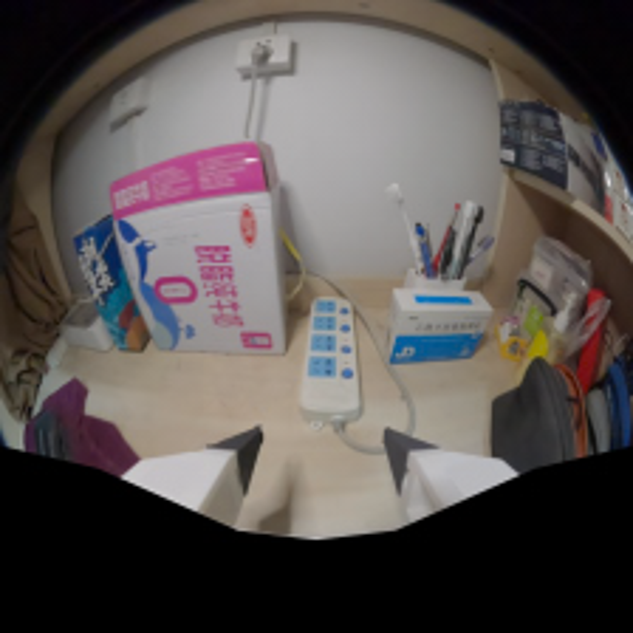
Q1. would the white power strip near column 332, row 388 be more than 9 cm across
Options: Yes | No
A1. No

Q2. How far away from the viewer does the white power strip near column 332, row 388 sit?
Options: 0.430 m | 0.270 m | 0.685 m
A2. 0.270 m

